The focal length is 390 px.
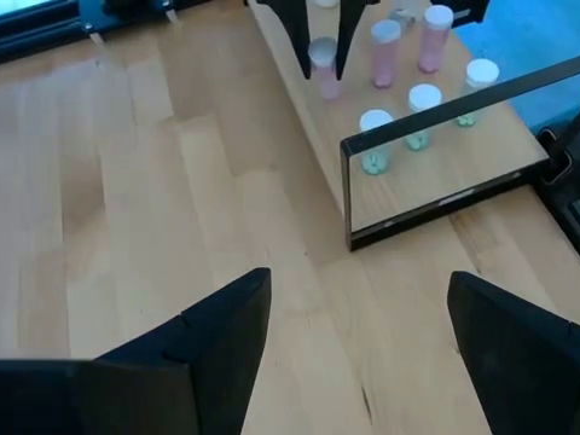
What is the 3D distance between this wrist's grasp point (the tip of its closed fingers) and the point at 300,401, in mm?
256

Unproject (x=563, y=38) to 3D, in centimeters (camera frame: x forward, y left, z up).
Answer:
(144.2, -107.8, 71.0)

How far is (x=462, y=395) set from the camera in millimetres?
306

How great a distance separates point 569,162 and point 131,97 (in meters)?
0.498

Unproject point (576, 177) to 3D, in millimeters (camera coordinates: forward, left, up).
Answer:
(334, -263, 37)

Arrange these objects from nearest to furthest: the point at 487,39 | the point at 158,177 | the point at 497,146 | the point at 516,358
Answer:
the point at 516,358
the point at 497,146
the point at 158,177
the point at 487,39

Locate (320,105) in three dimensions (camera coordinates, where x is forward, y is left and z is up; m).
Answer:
(0.405, -0.032, 0.116)

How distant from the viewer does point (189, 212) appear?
426 mm

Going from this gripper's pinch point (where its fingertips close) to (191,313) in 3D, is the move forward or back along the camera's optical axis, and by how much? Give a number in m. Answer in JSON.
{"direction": "back", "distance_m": 0.029}

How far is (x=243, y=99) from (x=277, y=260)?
0.706 ft

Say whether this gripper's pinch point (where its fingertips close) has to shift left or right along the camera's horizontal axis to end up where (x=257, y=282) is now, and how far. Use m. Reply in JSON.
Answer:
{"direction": "left", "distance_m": 0.028}

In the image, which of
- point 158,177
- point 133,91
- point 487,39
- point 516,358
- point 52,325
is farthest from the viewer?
point 487,39

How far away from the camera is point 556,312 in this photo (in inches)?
12.68

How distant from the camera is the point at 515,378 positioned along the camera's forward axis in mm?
71

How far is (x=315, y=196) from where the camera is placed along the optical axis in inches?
16.14

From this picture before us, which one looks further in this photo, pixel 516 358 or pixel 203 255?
pixel 203 255

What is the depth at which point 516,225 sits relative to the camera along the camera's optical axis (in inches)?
14.25

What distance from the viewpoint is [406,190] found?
1.134 feet

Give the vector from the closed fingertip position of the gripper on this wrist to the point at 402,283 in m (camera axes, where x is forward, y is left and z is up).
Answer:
(0.247, -0.085, -0.041)

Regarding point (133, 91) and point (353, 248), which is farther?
point (133, 91)

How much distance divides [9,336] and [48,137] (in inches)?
9.46

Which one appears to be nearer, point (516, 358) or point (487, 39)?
point (516, 358)

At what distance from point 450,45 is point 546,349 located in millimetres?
432

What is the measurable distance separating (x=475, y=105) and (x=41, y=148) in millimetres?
494

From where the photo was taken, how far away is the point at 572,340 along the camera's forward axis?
0.197 feet

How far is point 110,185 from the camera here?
457 mm

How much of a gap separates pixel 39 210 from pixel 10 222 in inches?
1.26
